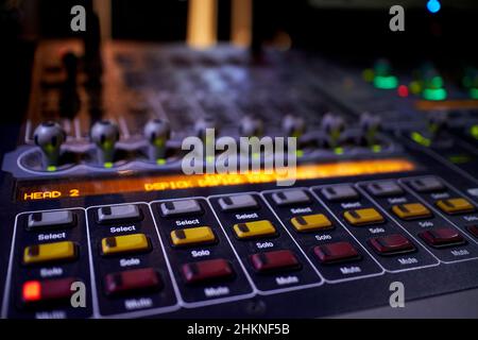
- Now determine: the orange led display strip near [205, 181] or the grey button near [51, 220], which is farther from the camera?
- The orange led display strip.
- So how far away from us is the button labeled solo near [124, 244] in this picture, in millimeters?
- 245 mm.
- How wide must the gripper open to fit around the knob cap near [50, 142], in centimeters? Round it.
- 1 cm.
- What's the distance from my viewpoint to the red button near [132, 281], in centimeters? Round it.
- 23 cm.
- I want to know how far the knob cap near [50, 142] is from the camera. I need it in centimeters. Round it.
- 29 cm.
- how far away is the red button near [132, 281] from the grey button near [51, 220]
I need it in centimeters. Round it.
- 4 cm.
